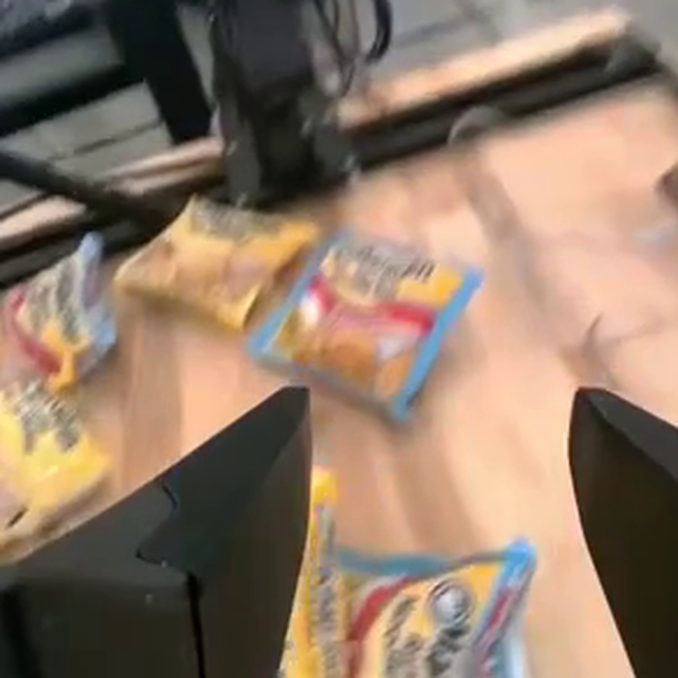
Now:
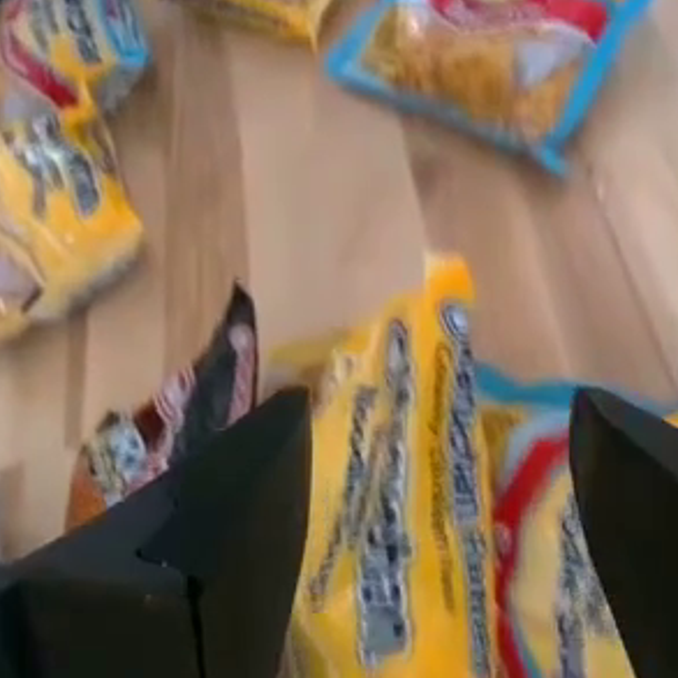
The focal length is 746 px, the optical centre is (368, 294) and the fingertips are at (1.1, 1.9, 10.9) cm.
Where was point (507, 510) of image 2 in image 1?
[356, 633]
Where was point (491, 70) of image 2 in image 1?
[360, 352]
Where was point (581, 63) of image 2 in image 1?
[418, 350]
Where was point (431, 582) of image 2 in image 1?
[303, 669]
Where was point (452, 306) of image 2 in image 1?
[323, 503]
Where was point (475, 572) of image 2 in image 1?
[333, 670]
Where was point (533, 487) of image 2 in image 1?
[372, 616]
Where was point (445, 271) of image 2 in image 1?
[322, 481]
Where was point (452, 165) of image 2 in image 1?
[332, 415]
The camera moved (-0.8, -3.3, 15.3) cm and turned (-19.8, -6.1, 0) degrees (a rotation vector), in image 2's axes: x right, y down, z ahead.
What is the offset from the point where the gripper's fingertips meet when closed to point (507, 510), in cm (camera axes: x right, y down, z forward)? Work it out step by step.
Match in image 1: (356, 633)
Lens distortion: small
Corrected for the turn = (356, 633) rotated by (19.8, 6.1, 0) degrees = (434, 355)
Disparity in y = 355 - 510 = -155 px
Pixels from centre = 355 - 294 = 61 px
Depth = (focal length * move down - pixels from centre * move ahead) / disparity = (746 * (-3.3) - 61 * 15.3) / (-155) = (-2461.8 - 933.3) / (-155) = -3395.1 / (-155) = 21.9 cm
Right of the camera = (x - centre x) * depth / focal length = (507 - 368) * 21.9 / 746 = 4.1 cm
Down from the camera = (y - centre y) * depth / focal length = (510 - 294) * 21.9 / 746 = 6.3 cm
Offset = (right, down, depth) - fingertips = (4.1, 6.3, 21.9) - (1.1, 1.9, 10.9) = (3.0, 4.4, 11.0) cm
Between the fingers? no
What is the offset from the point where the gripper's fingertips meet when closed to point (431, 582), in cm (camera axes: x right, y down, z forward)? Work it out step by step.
Match in image 1: (303, 669)
Lens distortion: small
Corrected for the turn = (303, 669) rotated by (19.8, 6.1, 0) degrees = (386, 383)
Disparity in y = 383 - 582 = -199 px
Pixels from centre = 383 - 294 = 89 px
Depth = (focal length * move down - pixels from centre * move ahead) / disparity = (746 * (-3.3) - 89 * 15.3) / (-199) = (-2461.8 - 1361.7) / (-199) = -3823.5 / (-199) = 19.2 cm
Right of the camera = (x - centre x) * depth / focal length = (431 - 368) * 19.2 / 746 = 1.6 cm
Down from the camera = (y - centre y) * depth / focal length = (582 - 294) * 19.2 / 746 = 7.4 cm
Offset = (right, down, depth) - fingertips = (1.6, 7.4, 19.2) - (1.1, 1.9, 10.9) = (0.5, 5.5, 8.3) cm
Between the fingers? no
